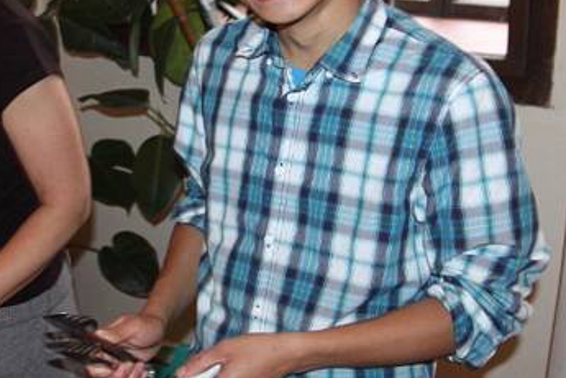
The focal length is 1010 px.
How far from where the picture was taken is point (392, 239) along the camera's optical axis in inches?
47.6

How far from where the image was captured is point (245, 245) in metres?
1.30

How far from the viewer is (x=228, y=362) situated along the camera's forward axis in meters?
1.11

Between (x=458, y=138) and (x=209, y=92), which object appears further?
(x=209, y=92)

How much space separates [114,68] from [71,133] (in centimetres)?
151

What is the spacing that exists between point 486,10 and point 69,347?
152cm

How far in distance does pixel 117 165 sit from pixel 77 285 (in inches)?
33.6

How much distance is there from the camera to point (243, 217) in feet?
4.27

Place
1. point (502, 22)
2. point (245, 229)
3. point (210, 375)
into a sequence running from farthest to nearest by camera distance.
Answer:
point (502, 22), point (245, 229), point (210, 375)

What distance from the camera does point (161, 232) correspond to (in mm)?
3002

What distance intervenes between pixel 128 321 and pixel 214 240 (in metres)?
0.16

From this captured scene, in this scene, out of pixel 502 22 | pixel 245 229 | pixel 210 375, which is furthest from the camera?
pixel 502 22

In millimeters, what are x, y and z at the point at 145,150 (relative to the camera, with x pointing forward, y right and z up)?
(2521, -346, 97)

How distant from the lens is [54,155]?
5.00 feet

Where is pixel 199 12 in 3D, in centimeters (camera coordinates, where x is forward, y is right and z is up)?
(244, -20, 43)

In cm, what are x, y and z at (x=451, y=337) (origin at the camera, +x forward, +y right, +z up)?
(117, 19, -17)

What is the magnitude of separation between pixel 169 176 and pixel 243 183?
1.21m

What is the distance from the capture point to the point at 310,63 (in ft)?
4.18

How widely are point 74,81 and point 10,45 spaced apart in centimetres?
166

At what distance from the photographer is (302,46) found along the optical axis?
1270 millimetres

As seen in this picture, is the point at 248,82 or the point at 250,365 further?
the point at 248,82

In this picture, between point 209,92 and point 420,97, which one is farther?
point 209,92

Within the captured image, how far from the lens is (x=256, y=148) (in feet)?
4.25
